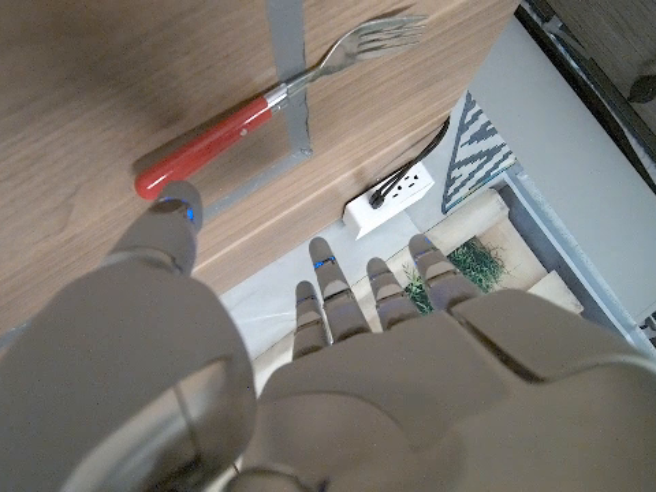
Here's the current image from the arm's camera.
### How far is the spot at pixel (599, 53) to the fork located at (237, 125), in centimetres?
156.4

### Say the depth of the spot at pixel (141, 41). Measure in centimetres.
11.1

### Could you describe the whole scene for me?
A robotic hand with grey-brown fingers reaches over the edge of a wood-grain surface, where a fork with a red handle lies across a strip of grey tape. Beyond the edge there is a white power strip with a black cord plugged in, a piece with a grey and white zigzag pattern, and some green grass-like tufts among pale blocks.

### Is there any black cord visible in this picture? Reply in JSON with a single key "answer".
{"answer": "yes"}

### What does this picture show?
It shows a robotic hand beside a red-handled fork on a wooden surface, with a white power strip just past the edge.

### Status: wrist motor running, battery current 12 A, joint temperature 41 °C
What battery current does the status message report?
The battery current is 12 A.

